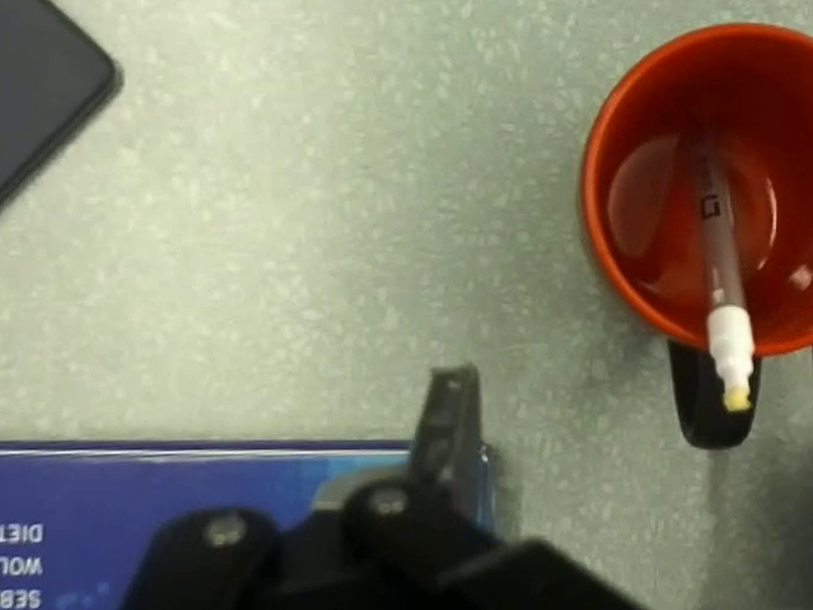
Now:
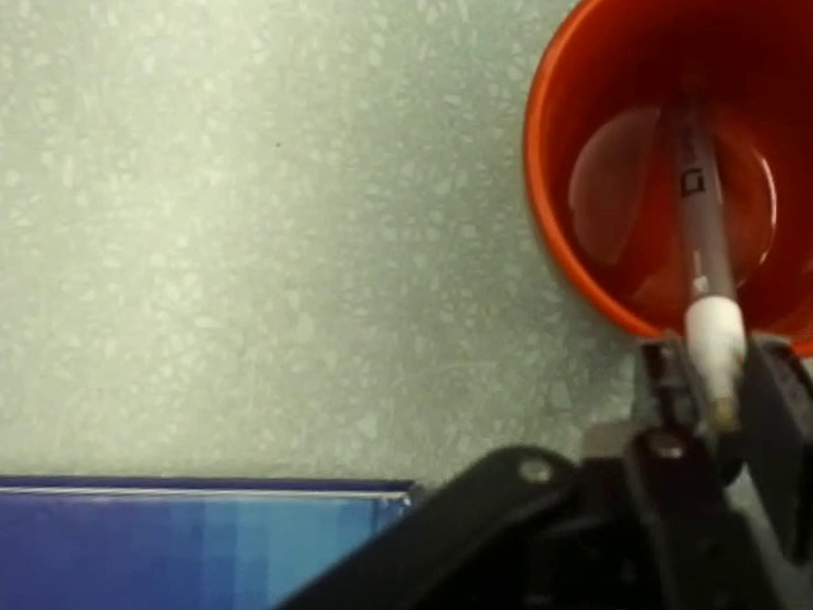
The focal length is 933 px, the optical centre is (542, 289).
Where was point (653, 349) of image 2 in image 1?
[684, 350]
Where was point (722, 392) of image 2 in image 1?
[736, 382]
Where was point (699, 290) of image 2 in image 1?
[717, 300]
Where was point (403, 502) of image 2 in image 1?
[481, 459]
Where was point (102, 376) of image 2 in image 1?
[229, 359]
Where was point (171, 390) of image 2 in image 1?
[285, 370]
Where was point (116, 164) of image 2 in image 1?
[233, 186]
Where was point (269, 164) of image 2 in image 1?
[358, 184]
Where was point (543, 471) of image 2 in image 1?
on the gripper
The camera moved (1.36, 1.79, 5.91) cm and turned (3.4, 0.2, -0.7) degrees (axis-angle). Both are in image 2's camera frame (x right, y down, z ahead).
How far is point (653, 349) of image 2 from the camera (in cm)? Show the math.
Match in image 1: (684, 350)
Lens distortion: small
Without the rotation = (684, 350) rotated by (-3.4, -0.2, 0.7) degrees = (680, 408)
Shift in y = 408 - 349 = 59 px
Pixels from centre = 408 - 289 = 119 px
Depth = (focal length * move down - pixels from centre * move ahead) / shift = (933 * 1.79 - 119 * 5.91) / 59 = (1670.07 - 703.29) / 59 = 966.78 / 59 = 16.4 cm
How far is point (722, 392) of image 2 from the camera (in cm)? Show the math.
Match in image 1: (736, 382)
Lens distortion: small
Without the rotation = (736, 382) rotated by (-3.4, -0.2, 0.7) degrees = (733, 441)
Shift in y = 441 - 392 = 49 px
Pixels from centre = 441 - 289 = 152 px
Depth = (focal length * move down - pixels from centre * move ahead) / shift = (933 * 1.79 - 152 * 5.91) / 49 = (1670.07 - 898.32) / 49 = 771.75 / 49 = 15.8 cm
